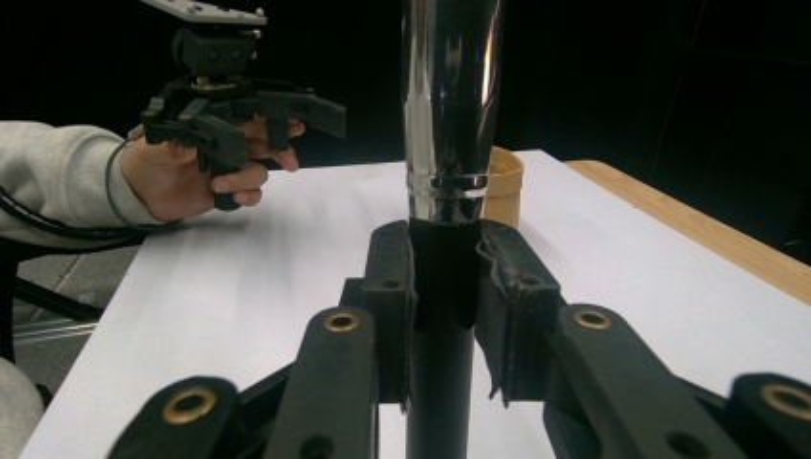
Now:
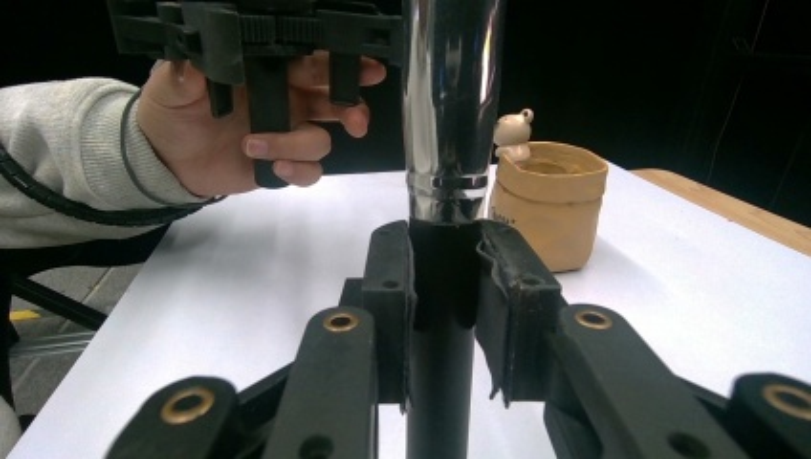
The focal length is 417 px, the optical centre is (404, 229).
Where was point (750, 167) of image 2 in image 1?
[690, 153]
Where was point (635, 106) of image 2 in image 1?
[587, 97]
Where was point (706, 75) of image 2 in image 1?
[651, 68]
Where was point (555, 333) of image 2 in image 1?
on the gripper
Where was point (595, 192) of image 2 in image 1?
[513, 187]
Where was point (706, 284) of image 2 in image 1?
[602, 259]
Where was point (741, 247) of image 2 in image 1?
[637, 229]
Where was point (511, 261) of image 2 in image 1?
on the gripper
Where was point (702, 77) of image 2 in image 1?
[648, 70]
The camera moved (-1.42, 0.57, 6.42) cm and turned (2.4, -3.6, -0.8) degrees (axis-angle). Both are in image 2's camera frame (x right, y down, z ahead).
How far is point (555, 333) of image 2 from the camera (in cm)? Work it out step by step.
Same point in image 1: it moves with the camera, so can't triangulate
Depth by eye: about 6.9 cm
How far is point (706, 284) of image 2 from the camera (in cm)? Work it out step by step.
Same point in image 1: (602, 259)
Lens distortion: small
Without the rotation = (602, 259) rotated by (-2.4, 3.6, 0.8) degrees = (635, 281)
Parallax in x = 635 - 706 = -71 px
Pixels from centre = 635 - 404 = 231 px
Depth = (focal length * move right - pixels from centre * move ahead) / parallax = (417 * (-1.42) - 231 * 6.42) / (-71) = (-592.14 - 1483.02) / (-71) = -2075.16 / (-71) = 29.2 cm
